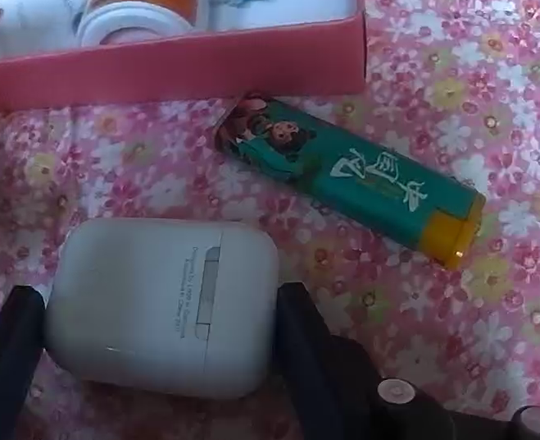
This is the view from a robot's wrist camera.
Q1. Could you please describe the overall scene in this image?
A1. A rounded white case lies between two dark gripper fingers on a pink and white floral cloth. To its upper right is a green, lighter-shaped object with a yellow end and a printed figure. Part of a pink box holding white and orange items is visible at the top left.

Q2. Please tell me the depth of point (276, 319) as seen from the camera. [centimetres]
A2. 11.1 cm

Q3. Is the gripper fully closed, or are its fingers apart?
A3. The fingers are apart, with the white case between them.

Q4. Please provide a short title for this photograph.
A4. White Case on Floral Cloth

